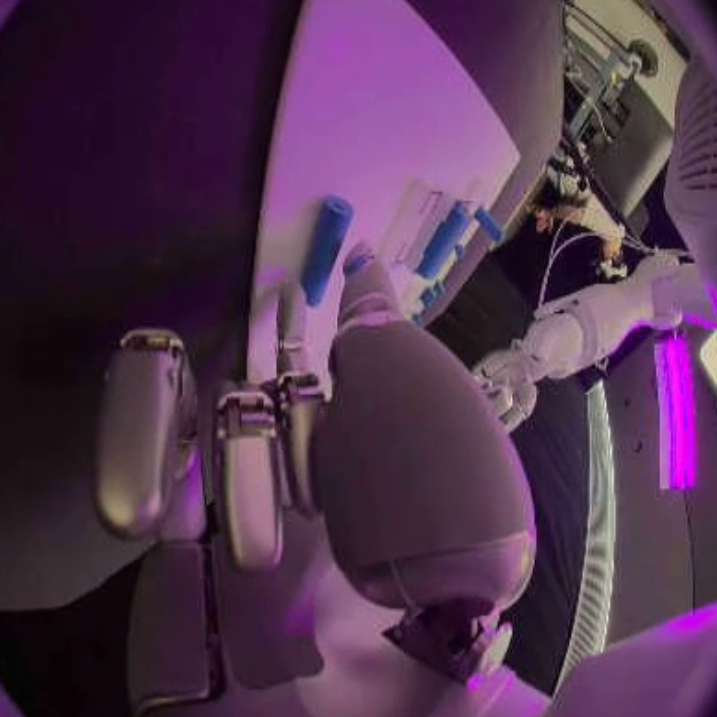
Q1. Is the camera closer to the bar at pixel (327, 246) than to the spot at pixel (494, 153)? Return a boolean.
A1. True

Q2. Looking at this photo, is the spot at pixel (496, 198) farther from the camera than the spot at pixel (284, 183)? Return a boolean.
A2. True

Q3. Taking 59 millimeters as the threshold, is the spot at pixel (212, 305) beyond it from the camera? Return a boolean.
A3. True

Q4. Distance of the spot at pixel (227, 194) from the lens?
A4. About 74 millimeters

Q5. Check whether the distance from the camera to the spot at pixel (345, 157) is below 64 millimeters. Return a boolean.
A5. False

